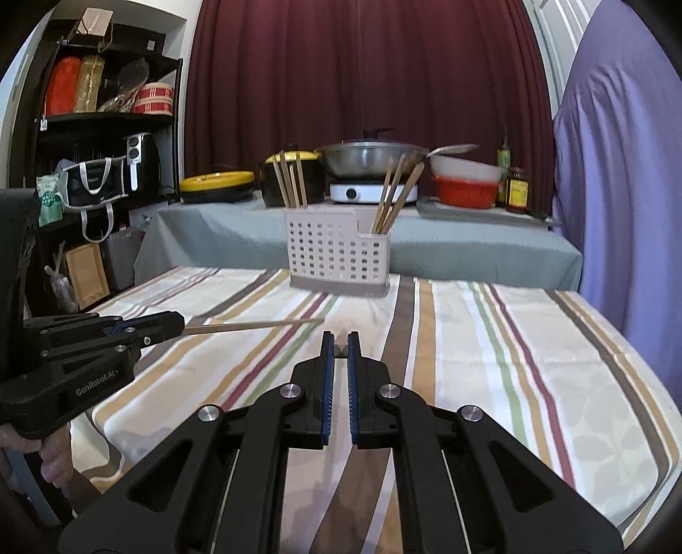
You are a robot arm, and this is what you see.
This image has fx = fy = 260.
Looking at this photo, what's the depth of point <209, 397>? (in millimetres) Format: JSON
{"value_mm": 219}
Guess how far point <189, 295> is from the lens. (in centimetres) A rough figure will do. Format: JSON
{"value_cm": 46}
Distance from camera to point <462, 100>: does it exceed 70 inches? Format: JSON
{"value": false}
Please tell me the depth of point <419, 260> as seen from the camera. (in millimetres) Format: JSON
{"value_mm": 561}
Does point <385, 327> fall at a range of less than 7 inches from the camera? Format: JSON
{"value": false}
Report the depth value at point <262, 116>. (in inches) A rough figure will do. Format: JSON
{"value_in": 41}
